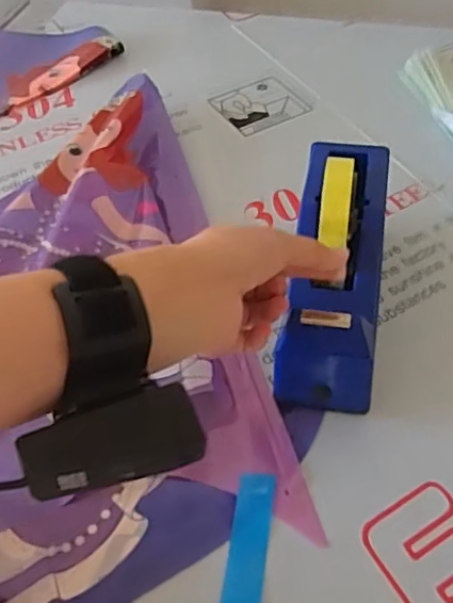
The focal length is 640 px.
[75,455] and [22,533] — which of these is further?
[22,533]

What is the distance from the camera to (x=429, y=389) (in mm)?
475

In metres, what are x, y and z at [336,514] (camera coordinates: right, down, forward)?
(0.072, 0.139, 0.419)

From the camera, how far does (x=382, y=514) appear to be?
41.8 centimetres

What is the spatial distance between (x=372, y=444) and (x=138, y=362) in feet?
0.769

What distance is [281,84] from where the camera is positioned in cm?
76.6

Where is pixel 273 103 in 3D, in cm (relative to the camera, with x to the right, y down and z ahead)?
(5.5, -22.7, 73.8)

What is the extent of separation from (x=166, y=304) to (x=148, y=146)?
0.453 metres

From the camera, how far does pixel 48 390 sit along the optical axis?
10.34 inches

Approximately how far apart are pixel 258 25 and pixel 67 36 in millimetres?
256

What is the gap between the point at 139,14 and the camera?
939mm

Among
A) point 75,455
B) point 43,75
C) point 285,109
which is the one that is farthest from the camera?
point 43,75

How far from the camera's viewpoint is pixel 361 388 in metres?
0.445

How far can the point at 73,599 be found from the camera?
40.1 centimetres

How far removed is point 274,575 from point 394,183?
39.5cm

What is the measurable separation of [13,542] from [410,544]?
0.840 feet

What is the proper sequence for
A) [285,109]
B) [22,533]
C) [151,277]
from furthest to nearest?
[285,109]
[22,533]
[151,277]

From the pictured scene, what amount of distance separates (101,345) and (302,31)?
0.721 m

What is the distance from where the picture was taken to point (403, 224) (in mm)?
592

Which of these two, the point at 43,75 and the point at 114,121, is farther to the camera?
the point at 43,75

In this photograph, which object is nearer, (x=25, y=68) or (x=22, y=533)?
(x=22, y=533)

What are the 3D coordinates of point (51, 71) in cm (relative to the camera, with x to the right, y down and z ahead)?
(-21.6, -28.6, 81.8)

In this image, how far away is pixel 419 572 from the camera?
39.1 centimetres
